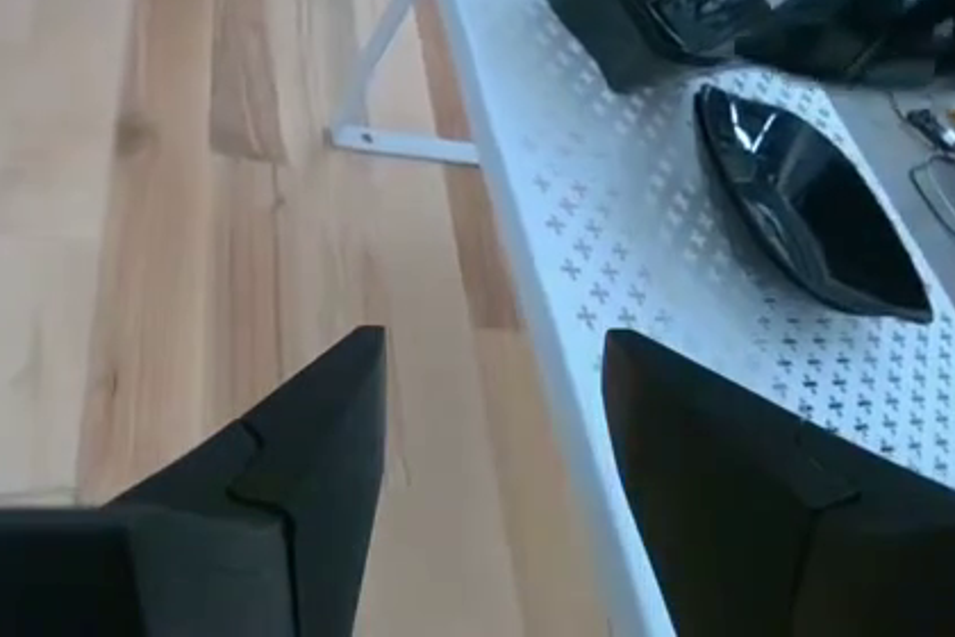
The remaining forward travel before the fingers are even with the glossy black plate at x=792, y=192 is 17 cm.
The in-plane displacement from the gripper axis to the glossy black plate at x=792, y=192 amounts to 13 cm to the right and 3 cm down.
